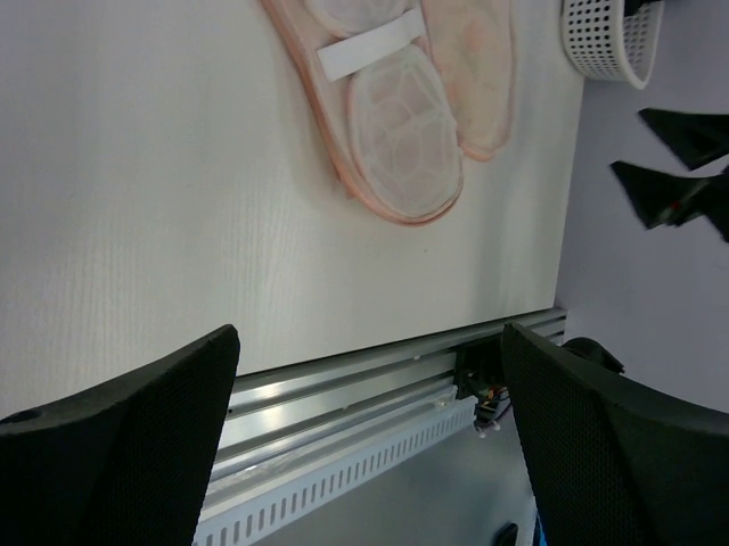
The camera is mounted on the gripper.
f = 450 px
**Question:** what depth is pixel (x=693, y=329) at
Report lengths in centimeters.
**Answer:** 72.1

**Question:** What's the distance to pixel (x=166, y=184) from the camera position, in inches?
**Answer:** 10.1

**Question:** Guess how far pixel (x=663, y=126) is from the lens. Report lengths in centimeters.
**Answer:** 41.8

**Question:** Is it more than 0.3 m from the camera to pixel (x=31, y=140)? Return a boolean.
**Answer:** false

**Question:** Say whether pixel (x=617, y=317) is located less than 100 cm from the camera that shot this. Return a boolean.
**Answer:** true

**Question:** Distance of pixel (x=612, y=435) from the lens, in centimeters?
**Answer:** 7.9

